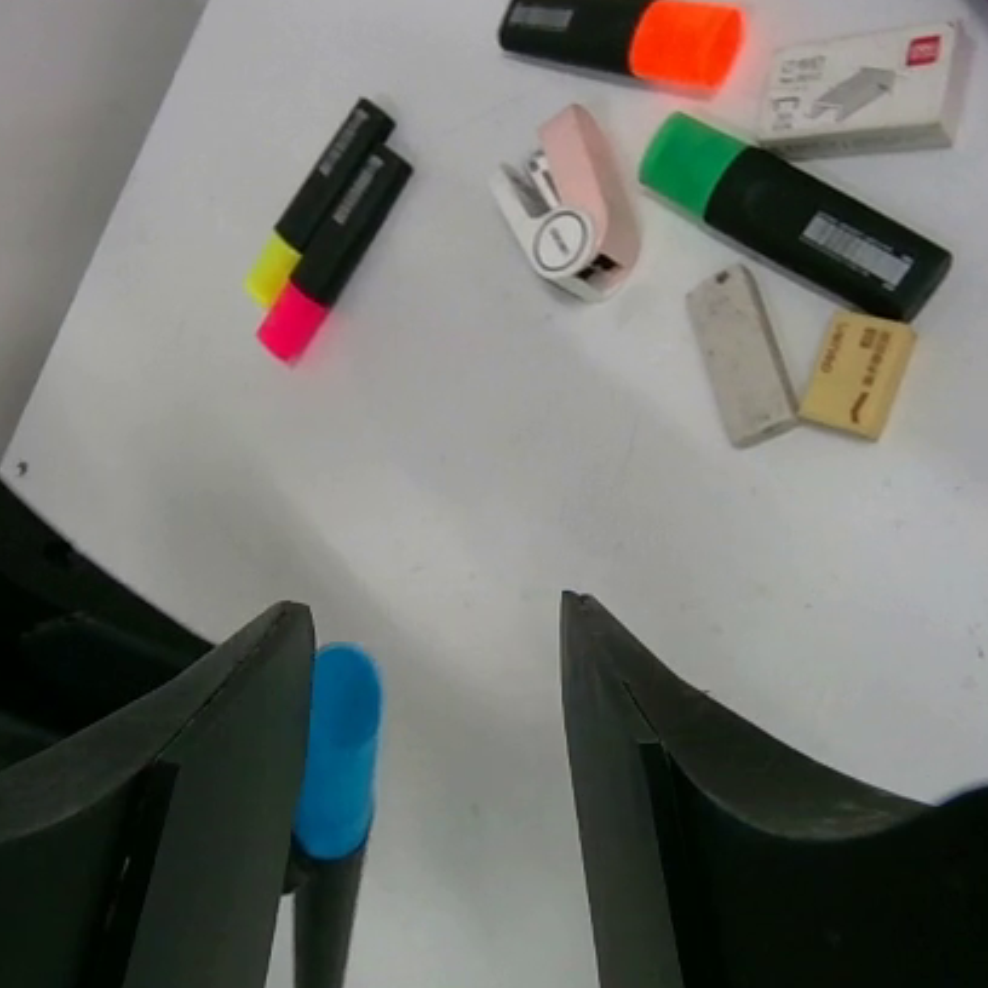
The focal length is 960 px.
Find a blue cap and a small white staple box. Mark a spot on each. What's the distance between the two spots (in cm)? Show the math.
Blue cap: pixel (332, 819), depth ≈ 17.7 cm
Small white staple box: pixel (860, 93), depth ≈ 27.1 cm
Gap in the image plane ≈ 22.2 cm
Depth gap = 27.1 - 17.7 = 9.4 cm
Total distance = sqrt(gap in the image plane^2 + depth gap^2) = sqrt(22.2^2 + 9.4^2) = 24.1 cm
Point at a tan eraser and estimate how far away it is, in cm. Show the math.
Location: (865, 352)
Edges: (838, 428), (877, 318)
Span in the image = sqrt((877 - 838)^2 + (428 - 318)^2) = 117 px
Actual span ≈ 3.2 cm
Distance = focal length * actual span / span in the image = 960 * 3.2 / 117 = 26.3 cm
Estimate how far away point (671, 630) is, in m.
0.307
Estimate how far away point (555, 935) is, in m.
0.320
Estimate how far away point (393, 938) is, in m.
0.365
